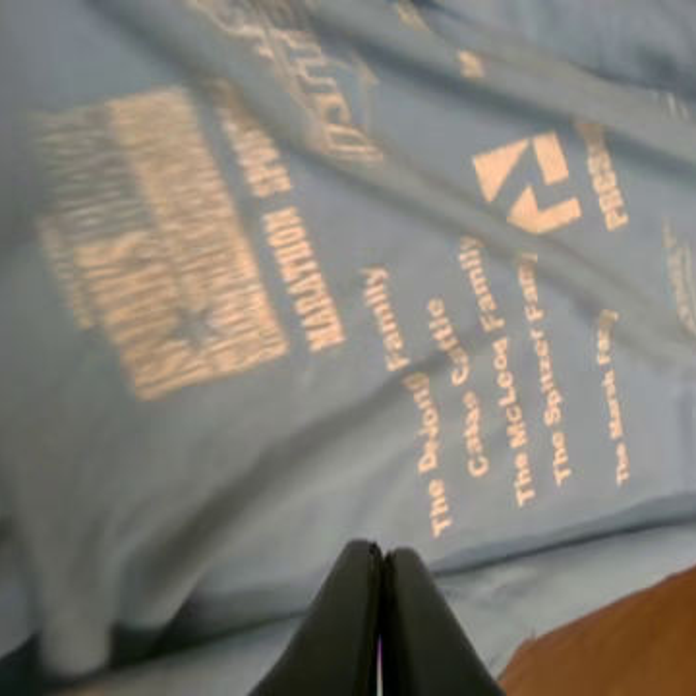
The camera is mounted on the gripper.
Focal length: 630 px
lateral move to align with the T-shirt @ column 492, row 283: Right by 0.04 m
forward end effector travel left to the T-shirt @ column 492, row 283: 0.16 m
